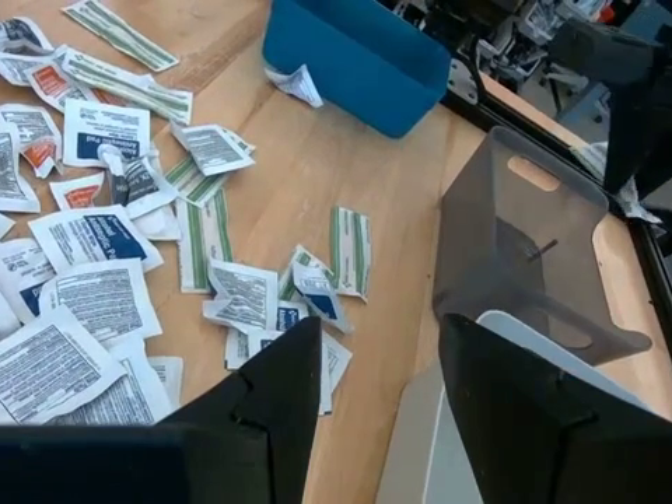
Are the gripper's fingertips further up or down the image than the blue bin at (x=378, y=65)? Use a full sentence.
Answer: The gripper's fingertips are further down in the image.
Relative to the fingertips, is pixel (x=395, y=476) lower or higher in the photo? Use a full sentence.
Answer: In the photo, pixel (x=395, y=476) appears lower than the fingertips.
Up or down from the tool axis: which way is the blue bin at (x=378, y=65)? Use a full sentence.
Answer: To aim directly at the blue bin at (x=378, y=65), the end effector must shift, in its own frame, up.
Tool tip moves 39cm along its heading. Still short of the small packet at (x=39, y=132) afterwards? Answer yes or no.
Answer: No
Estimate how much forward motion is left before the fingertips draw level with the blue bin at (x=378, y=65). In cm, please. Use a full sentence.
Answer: The axial distance from the jaws to the blue bin is 36.0cm.
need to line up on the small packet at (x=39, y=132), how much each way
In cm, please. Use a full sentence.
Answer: Pointing the fingers straight at the small packet at (x=39, y=132) calls for a shift of 19.6cm left and 2.9cm up.
